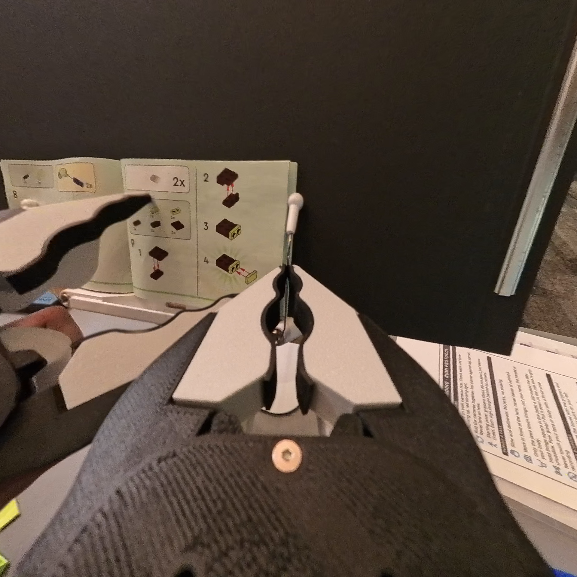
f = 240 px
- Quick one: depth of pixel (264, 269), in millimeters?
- 169 mm
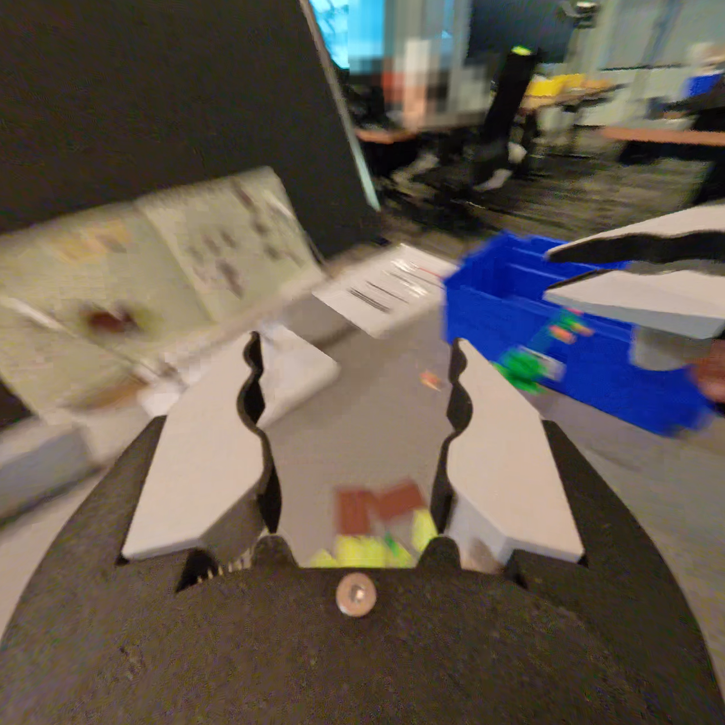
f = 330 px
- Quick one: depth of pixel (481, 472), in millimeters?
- 74 mm
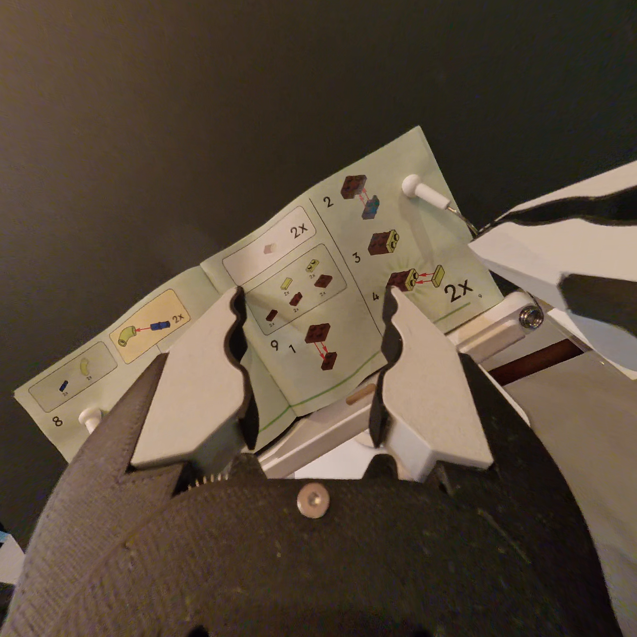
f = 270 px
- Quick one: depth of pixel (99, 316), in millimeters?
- 150 mm
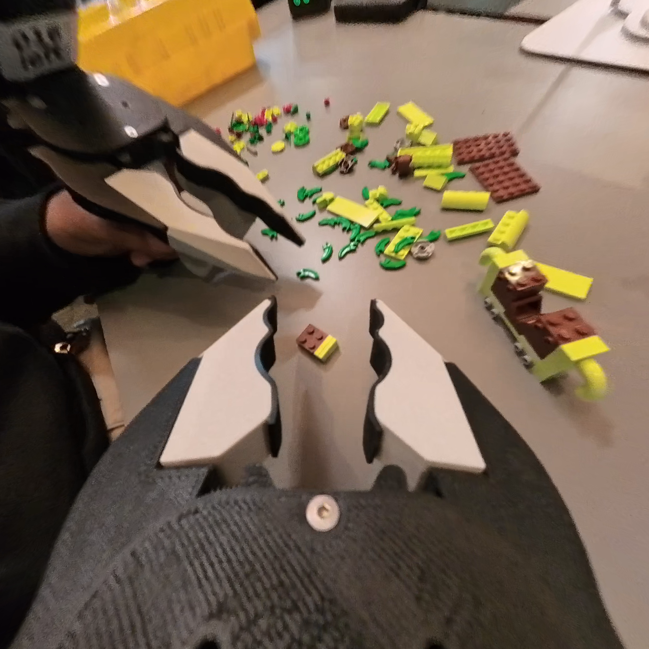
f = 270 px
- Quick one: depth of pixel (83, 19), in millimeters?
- 444 mm
